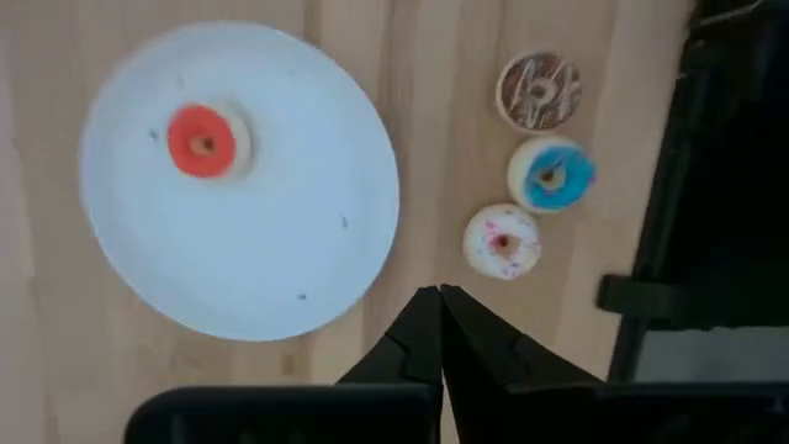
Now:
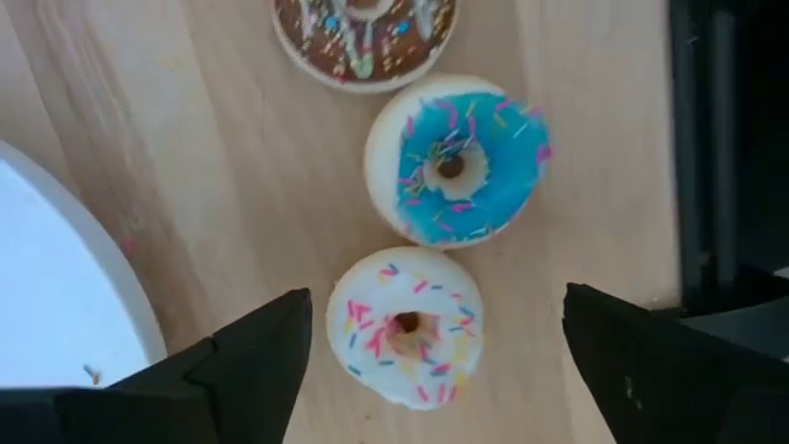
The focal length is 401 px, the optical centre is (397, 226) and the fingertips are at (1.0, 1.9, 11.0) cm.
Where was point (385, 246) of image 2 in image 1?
[504, 202]
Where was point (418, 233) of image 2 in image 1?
[527, 200]
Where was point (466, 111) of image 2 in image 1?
[565, 154]
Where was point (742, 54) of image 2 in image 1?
[691, 164]
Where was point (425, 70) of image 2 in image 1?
[552, 131]
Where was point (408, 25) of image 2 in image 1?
[555, 112]
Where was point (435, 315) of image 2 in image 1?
[521, 238]
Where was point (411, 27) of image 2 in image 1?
[555, 113]
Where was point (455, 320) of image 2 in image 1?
[531, 242]
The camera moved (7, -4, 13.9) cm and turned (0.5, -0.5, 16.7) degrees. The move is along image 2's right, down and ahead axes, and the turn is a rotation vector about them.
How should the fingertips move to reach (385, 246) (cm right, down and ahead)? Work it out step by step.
Same point in image 1: (504, 202)
Lens distortion: small
Corrected for the turn = (504, 202) rotated by (-0.5, 0.5, -16.7) degrees = (497, 175)
Parallax in x = 497 - 385 = 112 px
Pixels from centre = 497 - 397 = 100 px
Depth = (focal length × move right - pixels from centre × move ahead) / parallax = (401 × 7 - 100 × 13.9) / 112 = (2807 - 1390) / 112 = 1417 / 112 = 12.7 cm
Right of the camera = (x - centre x) × depth / focal length = (385 - 397) × 12.7 / 401 = -0.4 cm
Down from the camera = (y - centre y) × depth / focal length = (246 - 226) × 12.7 / 401 = 0.6 cm
From the fingertips = (right, down, depth) - fingertips = (-0.4, 0.6, 12.7) - (1.0, 1.9, 11.0) = (-1.4, -1.3, 1.7) cm
Between the fingers? no
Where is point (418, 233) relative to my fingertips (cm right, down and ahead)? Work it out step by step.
Same point in image 1: (527, 200)
Lens distortion: small
Corrected for the turn = (527, 200) rotated by (-0.5, 0.5, -16.7) degrees = (518, 167)
Parallax in x = 518 - 418 = 100 px
Pixels from centre = 518 - 397 = 121 px
Depth = (focal length × move right - pixels from centre × move ahead) / parallax = (401 × 7 - 121 × 13.9) / 100 = (2807 - 1681.9) / 100 = 1125.1 / 100 = 11.3 cm
Right of the camera = (x - centre x) × depth / focal length = (418 - 397) × 11.3 / 401 = 0.6 cm
Down from the camera = (y - centre y) × depth / focal length = (233 - 226) × 11.3 / 401 = 0.2 cm
From the fingertips = (right, down, depth) - fingertips = (0.6, 0.2, 11.3) - (1.0, 1.9, 11.0) = (-0.4, -1.7, 0.3) cm
Between the fingers? maybe
